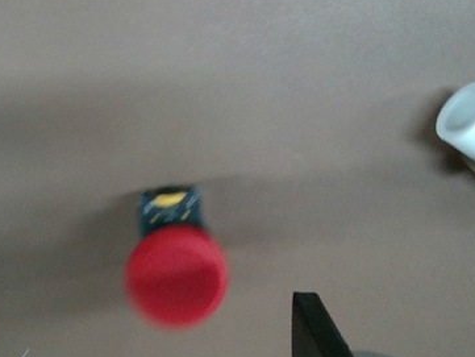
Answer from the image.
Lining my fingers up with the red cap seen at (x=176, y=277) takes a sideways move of 1.0 cm right.
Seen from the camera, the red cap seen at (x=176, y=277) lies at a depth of 19.5 cm.
